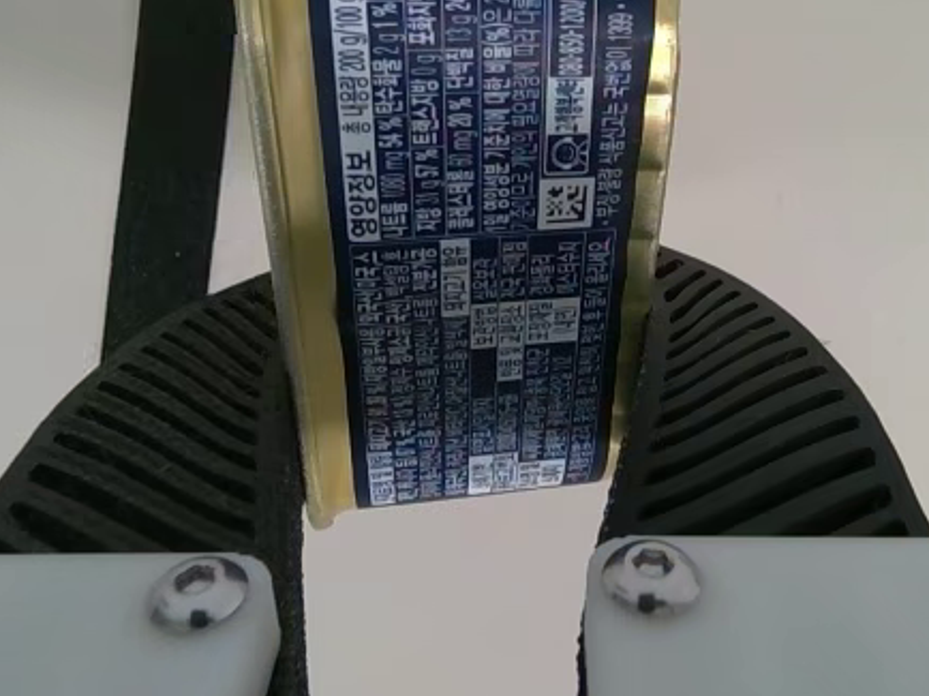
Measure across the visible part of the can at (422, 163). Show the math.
True size ≈ 4.4 cm
Edges: (263, 185), (670, 129)
Size in the image = √((670 − 263)² + (185 − 129)²) = 411 px
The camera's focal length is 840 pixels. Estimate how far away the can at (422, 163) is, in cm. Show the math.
Distance = focal length × true size ÷ size in the image = 840 × 4.4 ÷ 411 = 9.0 cm
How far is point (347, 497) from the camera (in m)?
0.10
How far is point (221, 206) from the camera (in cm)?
22.4
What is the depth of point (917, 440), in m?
0.28
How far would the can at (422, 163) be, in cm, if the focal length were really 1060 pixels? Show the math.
Distance = focal length × true size ÷ size in the image = 1060 × 4.4 ÷ 411 = 11.3 cm
